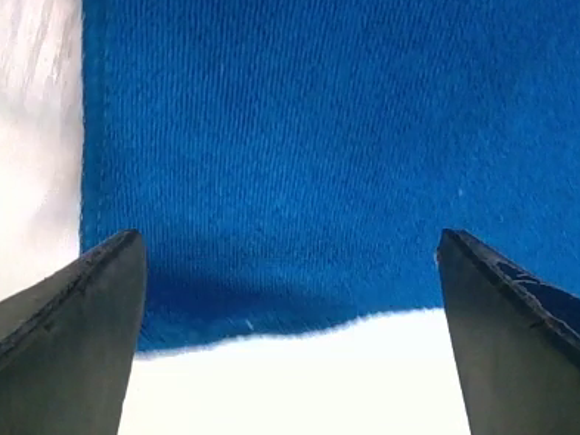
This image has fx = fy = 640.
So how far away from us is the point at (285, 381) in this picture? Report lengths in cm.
22.6 centimeters

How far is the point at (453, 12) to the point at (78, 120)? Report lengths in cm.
9.2 centimeters

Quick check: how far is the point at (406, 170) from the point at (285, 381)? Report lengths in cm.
9.6 centimeters

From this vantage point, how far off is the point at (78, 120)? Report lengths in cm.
15.0 centimeters

